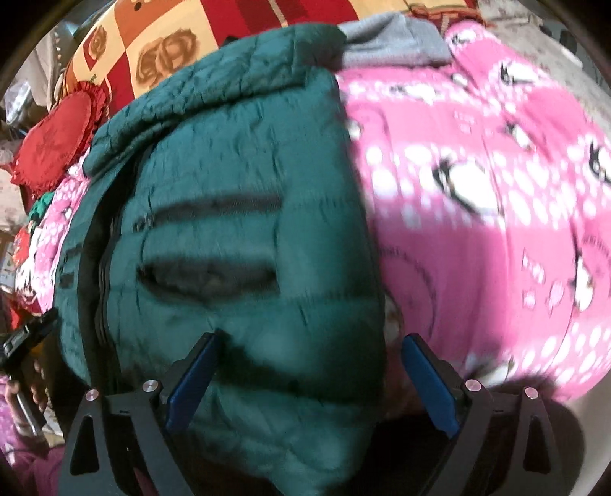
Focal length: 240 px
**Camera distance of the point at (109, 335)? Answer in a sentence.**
In this image, the depth of the point at (109, 335) is roughly 5.4 inches.

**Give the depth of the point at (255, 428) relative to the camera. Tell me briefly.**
The point at (255, 428) is at a depth of 3.8 inches.

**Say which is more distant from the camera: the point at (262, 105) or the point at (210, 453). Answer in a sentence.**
From the camera's viewpoint, the farther of the point at (262, 105) and the point at (210, 453) is the point at (262, 105).

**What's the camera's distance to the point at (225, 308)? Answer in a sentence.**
In this image, the depth of the point at (225, 308) is roughly 4.4 inches.

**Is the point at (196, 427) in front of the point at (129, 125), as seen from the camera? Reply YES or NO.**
YES.

